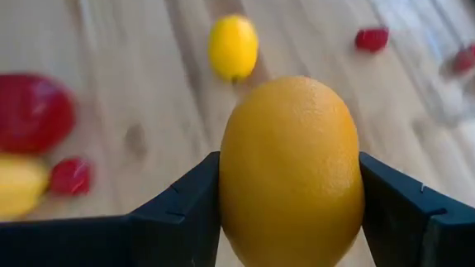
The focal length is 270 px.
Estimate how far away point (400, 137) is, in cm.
30.1
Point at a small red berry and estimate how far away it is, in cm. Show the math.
Pixel: (471, 57)
Edge pixels: (465, 48), (474, 66)
Apparent span = sqrt((474 - 465)**2 + (66 - 48)**2) = 20 px
Physical span ~ 2.5 cm
Distance from the camera = focal length * physical span / apparent span = 270 * 2.5 / 20 = 33.8 cm
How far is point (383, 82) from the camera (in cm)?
32.0
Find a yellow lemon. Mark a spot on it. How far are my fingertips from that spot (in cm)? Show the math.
Where the fingertips would meet: at (296, 165), depth ~ 10.9 cm
Yellow lemon: at (22, 170), depth ~ 20.7 cm
Ahead = object depth - fingertip depth = 20.7 - 10.9 = 9.8 cm
Right of the fingertips ~ -20.3 cm
Down from the fingertips ~ 2.1 cm
Straight-line distance = sqrt(ahead**2 + right**2 + down**2) = sqrt(9.8**2 + (-20.3)**2 + 2.1**2) = 22.6 cm
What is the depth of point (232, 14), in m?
0.320
